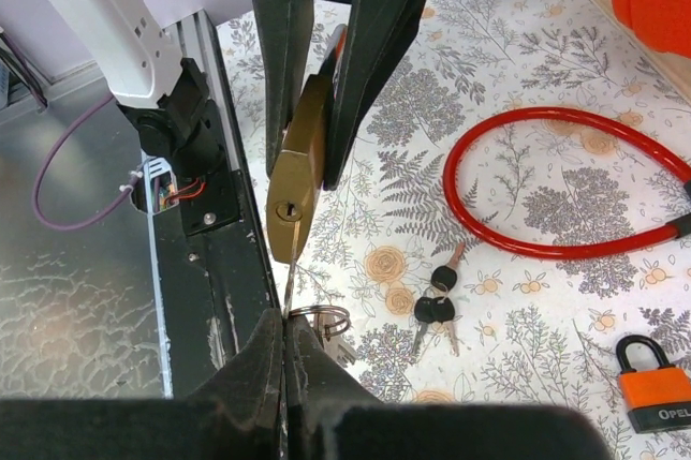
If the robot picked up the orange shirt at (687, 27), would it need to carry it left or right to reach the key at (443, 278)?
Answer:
left
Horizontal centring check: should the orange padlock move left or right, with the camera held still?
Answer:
left
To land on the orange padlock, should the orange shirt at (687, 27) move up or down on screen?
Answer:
down
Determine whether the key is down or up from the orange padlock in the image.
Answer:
up
